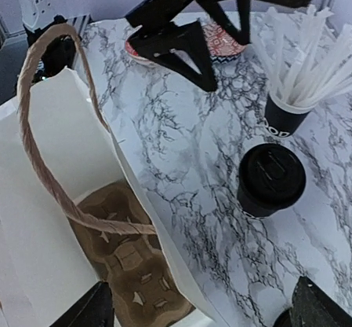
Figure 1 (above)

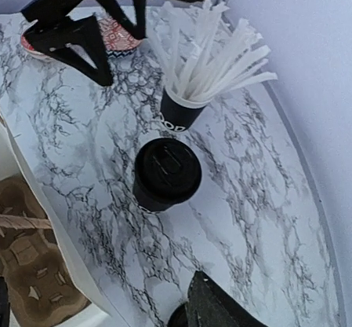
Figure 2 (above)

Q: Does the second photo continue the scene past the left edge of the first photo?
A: No.
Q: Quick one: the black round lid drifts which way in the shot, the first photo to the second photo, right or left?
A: Left.
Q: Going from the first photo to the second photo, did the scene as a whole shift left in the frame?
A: Yes.
